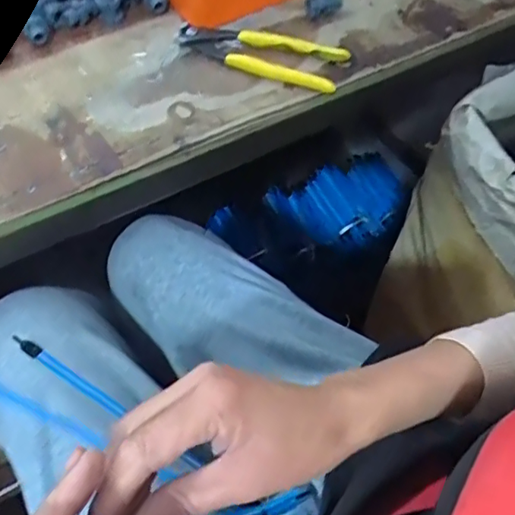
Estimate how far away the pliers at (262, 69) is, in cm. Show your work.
Edge pixels: (183, 25), (348, 61)
True size across the view ≈ 16.2 cm
Size in the image = √((348 − 183)² + (61 − 25)²) = 169 px
Focal length ≈ 540 px
Distance = focal length × true size ÷ size in the image = 540 × 16.2 ÷ 169 = 51.8 cm
